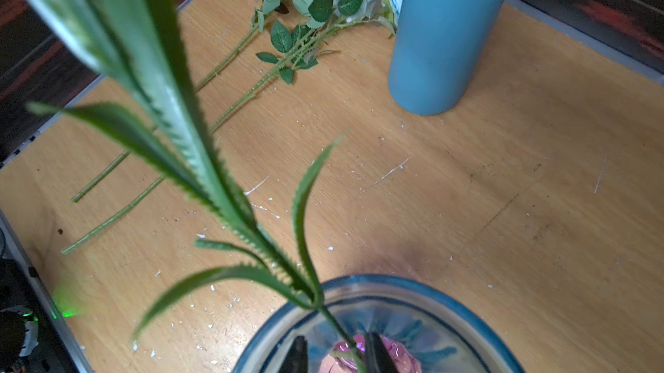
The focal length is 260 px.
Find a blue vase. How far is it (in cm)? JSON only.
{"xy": [452, 3], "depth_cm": 21.9}
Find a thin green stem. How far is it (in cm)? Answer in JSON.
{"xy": [128, 208], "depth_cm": 35.0}
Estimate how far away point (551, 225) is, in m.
0.288
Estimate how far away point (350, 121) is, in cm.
35.1
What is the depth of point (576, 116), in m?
0.318
